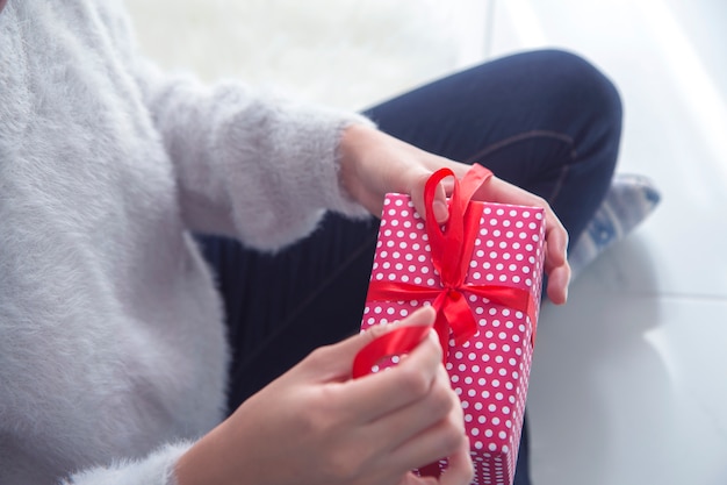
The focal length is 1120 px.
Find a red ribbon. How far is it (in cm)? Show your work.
Position in the image: (450, 278)
Edge pixels: (419, 471), (482, 166)
Span in the image = sqrt((482 - 419)^2 + (471 - 166)^2) = 311 px
Real span: about 20.0 cm
Depth = focal length * real span / span in the image = 1120 * 20.0 / 311 = 72.0 cm
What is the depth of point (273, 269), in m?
0.97
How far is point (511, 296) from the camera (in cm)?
71.4
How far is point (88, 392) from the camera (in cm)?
76.2
